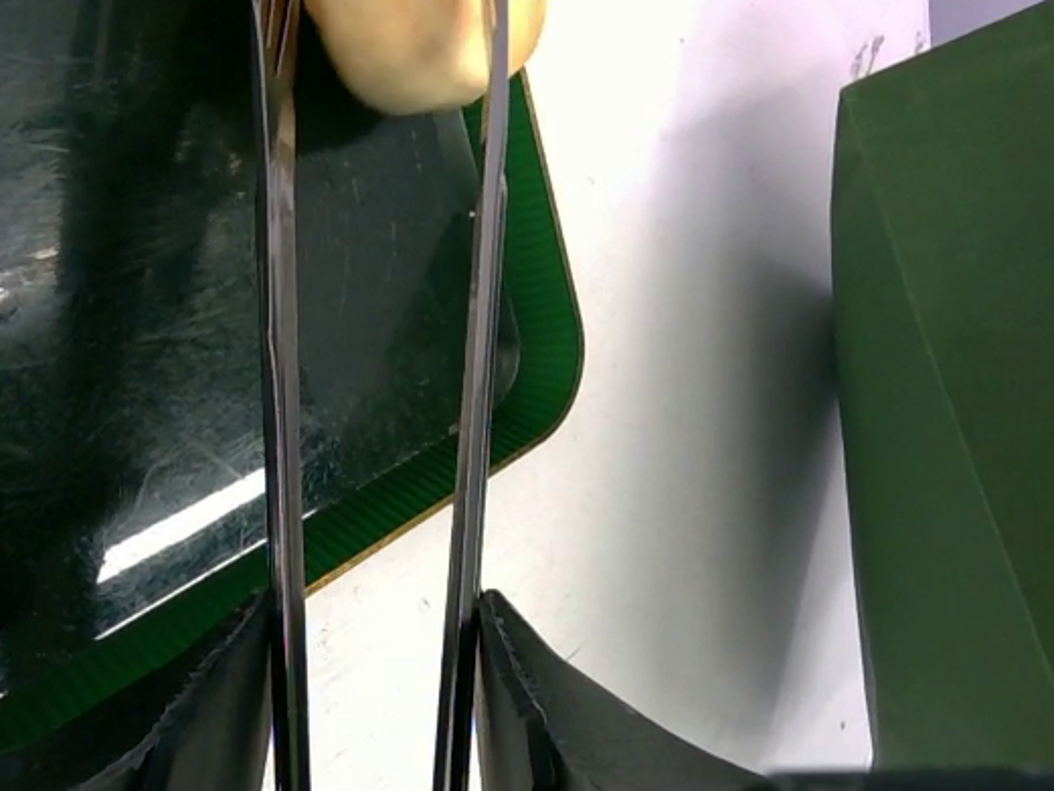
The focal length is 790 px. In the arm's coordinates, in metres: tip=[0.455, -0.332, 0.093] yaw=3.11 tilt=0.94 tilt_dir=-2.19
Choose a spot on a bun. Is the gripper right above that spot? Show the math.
Bun: pixel (405, 43)
Going straight down, the gripper lands at: (220, 534)
Error right in the image ≈ 0.021 m
Error up in the image ≈ 0.113 m
Image right, in the arm's axes = (cos(yaw), sin(yaw)) = (cos(3.11), sin(3.11)) = (-1.000, 0.032)
Image up, in the arm's axes = (-sin(yaw), cos(yaw)) = (-0.032, -1.000)
Move = error right × image right + error up × image up = 0.021 × (-1.000, 0.032) + 0.113 × (-0.032, -1.000) = (-0.025, -0.112) m
Goal = tip + move = (0.455, -0.332) + (-0.025, -0.112) = (0.430, -0.444) m
Length of the move = √((-0.025)² + (-0.112)²) = 0.115 m
Lined up (within 0.02 m)? 0.115 ≥ 0.02, so no
